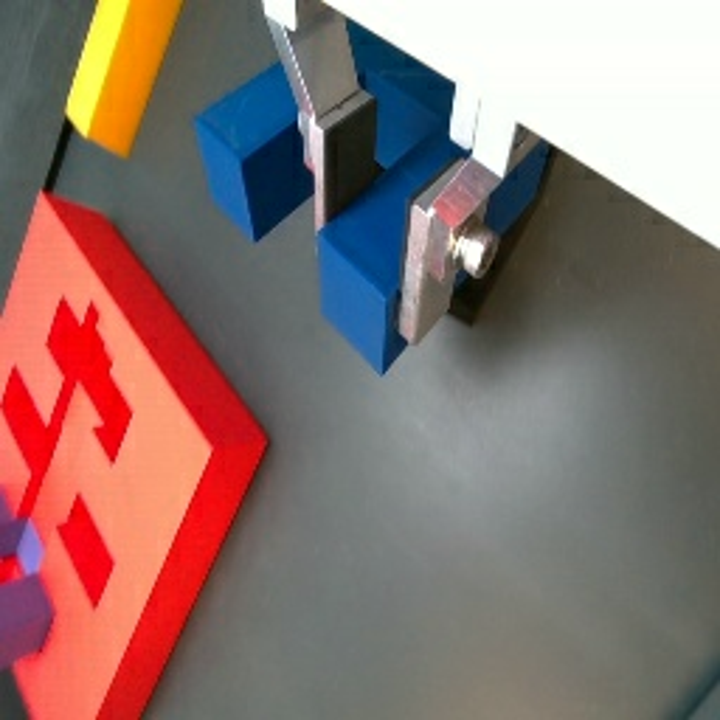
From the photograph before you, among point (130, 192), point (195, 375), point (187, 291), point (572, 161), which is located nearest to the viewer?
point (572, 161)

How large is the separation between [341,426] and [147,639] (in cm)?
17.0

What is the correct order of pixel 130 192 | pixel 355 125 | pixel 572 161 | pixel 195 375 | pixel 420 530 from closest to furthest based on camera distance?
pixel 355 125
pixel 572 161
pixel 420 530
pixel 195 375
pixel 130 192

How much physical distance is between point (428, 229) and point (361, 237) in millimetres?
37

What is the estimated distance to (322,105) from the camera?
13.3 cm

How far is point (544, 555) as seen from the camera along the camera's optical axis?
21.1 centimetres

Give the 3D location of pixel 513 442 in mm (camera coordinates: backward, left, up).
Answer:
(-219, -81, -30)

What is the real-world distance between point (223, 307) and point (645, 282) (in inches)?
9.91

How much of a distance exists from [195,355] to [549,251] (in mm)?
227

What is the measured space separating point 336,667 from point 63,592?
198 mm

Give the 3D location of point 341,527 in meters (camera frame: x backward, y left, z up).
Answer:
(-0.263, 0.006, -0.074)

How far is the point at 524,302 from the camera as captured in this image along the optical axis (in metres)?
0.219

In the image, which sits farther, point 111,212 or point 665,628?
point 111,212

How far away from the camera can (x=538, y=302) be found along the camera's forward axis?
0.708ft

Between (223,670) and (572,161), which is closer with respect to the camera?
(572,161)

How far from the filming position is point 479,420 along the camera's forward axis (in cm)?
22.8

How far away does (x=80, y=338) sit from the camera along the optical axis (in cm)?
33.9

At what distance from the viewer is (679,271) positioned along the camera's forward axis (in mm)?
189

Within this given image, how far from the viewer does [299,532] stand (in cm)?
27.7

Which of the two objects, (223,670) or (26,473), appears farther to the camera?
(26,473)

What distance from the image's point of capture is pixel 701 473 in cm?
18.4

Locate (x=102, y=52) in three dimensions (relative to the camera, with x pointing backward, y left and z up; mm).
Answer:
(-329, 188, 176)

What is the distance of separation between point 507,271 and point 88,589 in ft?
1.007
